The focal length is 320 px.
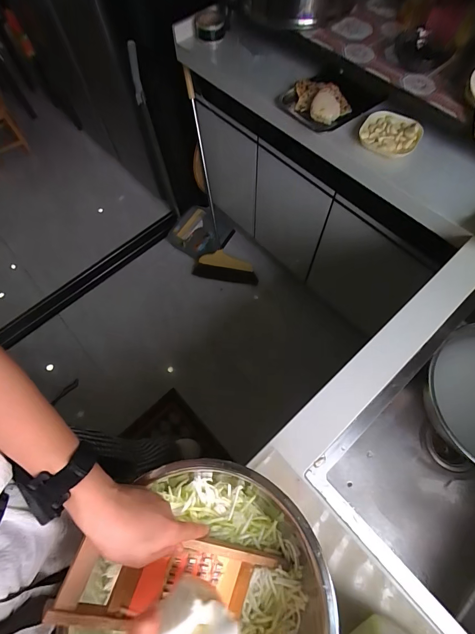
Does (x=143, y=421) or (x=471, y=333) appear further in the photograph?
(x=143, y=421)

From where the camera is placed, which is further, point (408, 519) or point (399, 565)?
point (408, 519)

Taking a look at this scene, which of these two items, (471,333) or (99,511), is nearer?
(99,511)

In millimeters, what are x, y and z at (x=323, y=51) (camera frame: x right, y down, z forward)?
(222, -683, 811)

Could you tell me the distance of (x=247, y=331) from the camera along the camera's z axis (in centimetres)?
160.6

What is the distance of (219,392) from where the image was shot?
1592mm

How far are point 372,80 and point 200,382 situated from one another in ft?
4.44

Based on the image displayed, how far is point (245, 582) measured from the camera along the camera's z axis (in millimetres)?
402

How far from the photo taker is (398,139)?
767 millimetres

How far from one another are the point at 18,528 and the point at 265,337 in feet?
4.33

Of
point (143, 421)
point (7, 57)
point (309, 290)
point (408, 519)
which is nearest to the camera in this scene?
point (408, 519)

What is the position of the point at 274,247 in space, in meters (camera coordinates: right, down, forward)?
(0.168, -0.316, 1.443)

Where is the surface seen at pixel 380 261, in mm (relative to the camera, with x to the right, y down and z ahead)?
(511, -199, 1124)

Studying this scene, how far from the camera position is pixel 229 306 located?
160.8 cm

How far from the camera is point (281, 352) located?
1.57 metres

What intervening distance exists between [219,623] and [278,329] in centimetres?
130.3

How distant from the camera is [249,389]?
5.213 ft

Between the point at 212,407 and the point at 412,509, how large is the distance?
1.04 metres

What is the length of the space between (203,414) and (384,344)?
1167 millimetres

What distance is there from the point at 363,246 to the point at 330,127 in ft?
1.45

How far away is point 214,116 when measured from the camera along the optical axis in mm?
1076

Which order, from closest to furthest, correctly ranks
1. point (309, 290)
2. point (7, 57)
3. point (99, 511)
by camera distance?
point (99, 511) < point (309, 290) < point (7, 57)

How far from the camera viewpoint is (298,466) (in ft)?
1.64
